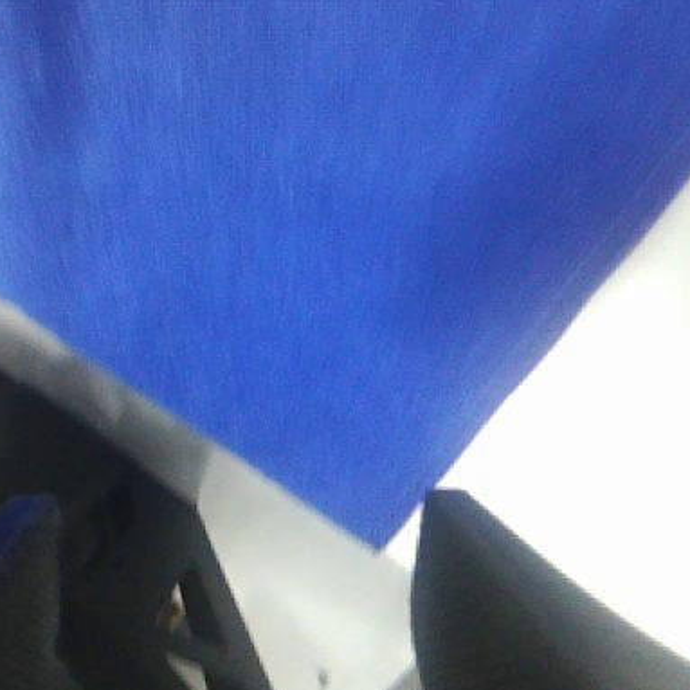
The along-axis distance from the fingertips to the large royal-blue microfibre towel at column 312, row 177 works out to 0.073 m.
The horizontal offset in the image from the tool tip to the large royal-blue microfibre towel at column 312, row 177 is 0.017 m to the right.
